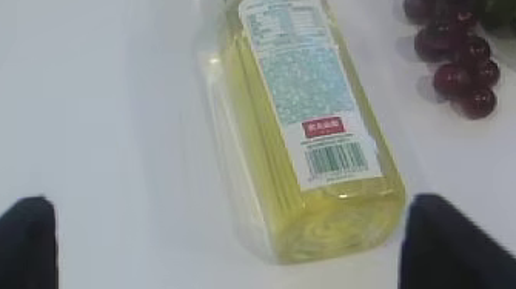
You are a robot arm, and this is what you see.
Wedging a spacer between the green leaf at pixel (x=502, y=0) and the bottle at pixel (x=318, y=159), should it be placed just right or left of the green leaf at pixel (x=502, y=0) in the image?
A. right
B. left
B. left
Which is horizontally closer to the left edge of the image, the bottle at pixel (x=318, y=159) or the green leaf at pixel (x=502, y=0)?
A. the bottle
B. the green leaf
A. the bottle
